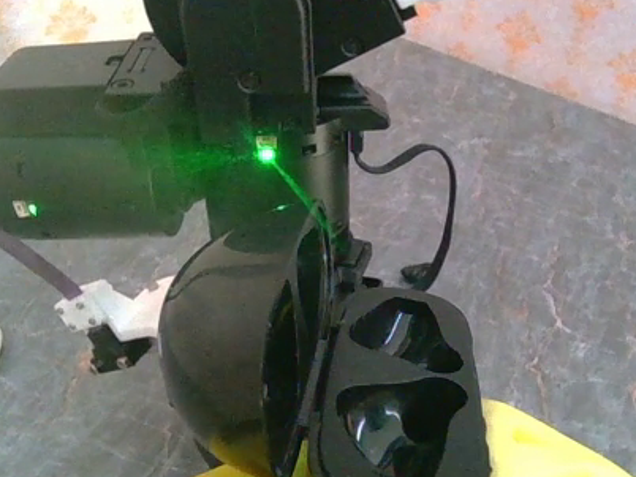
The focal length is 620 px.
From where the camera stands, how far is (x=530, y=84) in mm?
757

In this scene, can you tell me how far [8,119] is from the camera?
206 mm

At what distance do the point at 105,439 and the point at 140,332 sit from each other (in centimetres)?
10.0

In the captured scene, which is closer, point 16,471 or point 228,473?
point 228,473

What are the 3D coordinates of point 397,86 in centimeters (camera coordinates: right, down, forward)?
(8.9, -17.0, 68.3)

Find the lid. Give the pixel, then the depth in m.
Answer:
(238, 368), 0.061 m

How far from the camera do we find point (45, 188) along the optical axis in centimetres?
21.2

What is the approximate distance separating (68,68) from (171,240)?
0.882 ft

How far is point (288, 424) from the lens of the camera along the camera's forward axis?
0.224 ft

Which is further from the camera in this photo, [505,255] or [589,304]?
[505,255]

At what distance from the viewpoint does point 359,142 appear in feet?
0.802

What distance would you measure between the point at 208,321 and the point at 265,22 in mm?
118

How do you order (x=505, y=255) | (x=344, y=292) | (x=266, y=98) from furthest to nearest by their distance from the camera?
1. (x=505, y=255)
2. (x=344, y=292)
3. (x=266, y=98)

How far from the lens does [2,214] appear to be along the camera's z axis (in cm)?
21.8

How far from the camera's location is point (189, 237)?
47.9 centimetres

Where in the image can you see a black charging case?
[389,400]

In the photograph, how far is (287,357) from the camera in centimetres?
7.2

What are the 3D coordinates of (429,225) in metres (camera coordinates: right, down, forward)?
(0.091, -0.011, 0.501)
